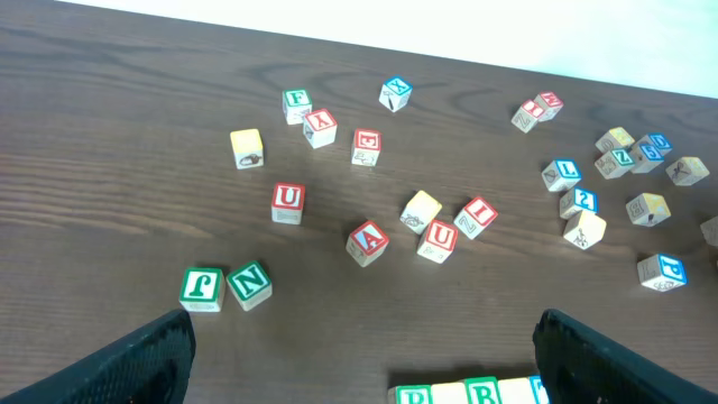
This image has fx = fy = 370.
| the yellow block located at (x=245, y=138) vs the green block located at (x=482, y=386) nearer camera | the green block |
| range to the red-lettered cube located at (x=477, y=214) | 40.1 cm |
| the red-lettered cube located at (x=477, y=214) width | 4.1 cm |
